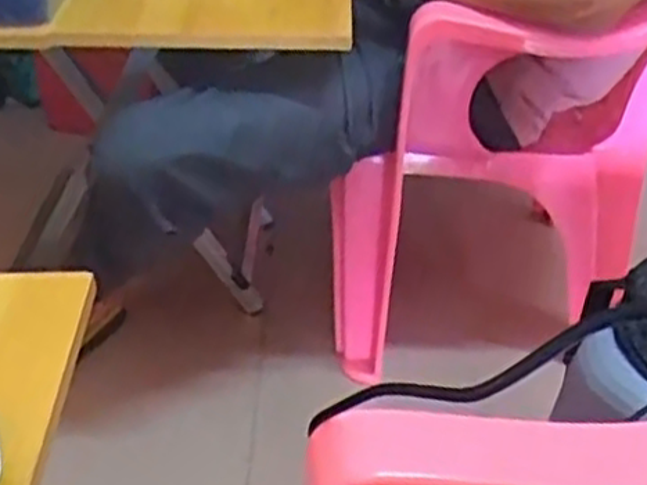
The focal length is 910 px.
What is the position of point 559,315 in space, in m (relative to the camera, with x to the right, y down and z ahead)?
(0.347, 0.107, 1.349)

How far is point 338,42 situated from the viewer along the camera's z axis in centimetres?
89.3

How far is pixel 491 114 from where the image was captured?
1113 millimetres

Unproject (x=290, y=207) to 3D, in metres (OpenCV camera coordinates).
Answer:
(-0.051, -0.054, 1.396)

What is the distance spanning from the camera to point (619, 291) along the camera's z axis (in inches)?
35.10

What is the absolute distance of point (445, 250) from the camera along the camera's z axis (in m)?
1.27

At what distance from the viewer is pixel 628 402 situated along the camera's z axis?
0.80m

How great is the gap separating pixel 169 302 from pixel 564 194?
566mm

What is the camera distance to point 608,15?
914 millimetres

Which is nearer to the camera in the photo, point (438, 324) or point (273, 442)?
point (273, 442)

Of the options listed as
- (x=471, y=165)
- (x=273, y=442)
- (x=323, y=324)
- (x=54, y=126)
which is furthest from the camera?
(x=54, y=126)

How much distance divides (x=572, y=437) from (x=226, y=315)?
35.34 inches

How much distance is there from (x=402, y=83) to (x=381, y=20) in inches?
4.26

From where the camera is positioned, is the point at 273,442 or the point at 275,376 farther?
the point at 275,376

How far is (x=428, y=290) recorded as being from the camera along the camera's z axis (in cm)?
130.1

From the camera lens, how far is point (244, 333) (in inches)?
53.09

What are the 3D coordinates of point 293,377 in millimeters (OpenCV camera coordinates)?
(-41, 182, 1234)

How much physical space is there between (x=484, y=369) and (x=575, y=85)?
16.82 inches

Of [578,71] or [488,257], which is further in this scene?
[488,257]

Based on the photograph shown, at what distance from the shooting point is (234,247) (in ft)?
4.28

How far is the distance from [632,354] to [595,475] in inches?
15.19

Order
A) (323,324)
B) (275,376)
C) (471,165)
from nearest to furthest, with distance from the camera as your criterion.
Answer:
(471,165) < (275,376) < (323,324)

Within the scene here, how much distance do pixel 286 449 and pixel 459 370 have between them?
0.39m
